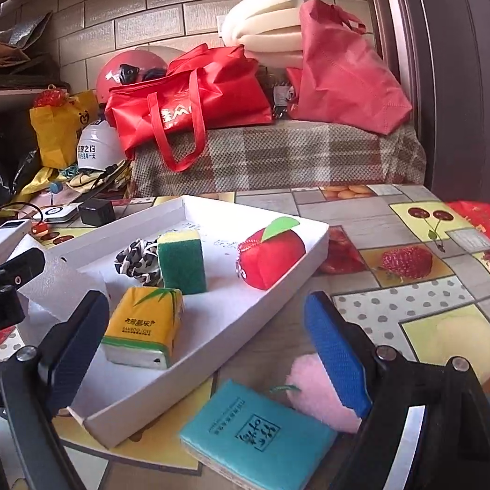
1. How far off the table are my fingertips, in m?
about 0.103 m
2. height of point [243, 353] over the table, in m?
about 0.000 m
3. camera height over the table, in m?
about 0.188 m
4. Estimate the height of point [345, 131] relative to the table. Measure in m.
about 0.094 m
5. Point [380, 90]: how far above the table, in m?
about 0.191 m
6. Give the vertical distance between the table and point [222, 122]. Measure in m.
about 0.120 m
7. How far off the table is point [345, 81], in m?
about 0.207 m
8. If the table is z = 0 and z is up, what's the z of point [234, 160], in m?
about 0.030 m
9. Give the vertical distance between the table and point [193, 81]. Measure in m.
about 0.225 m
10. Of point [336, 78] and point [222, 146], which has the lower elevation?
point [222, 146]
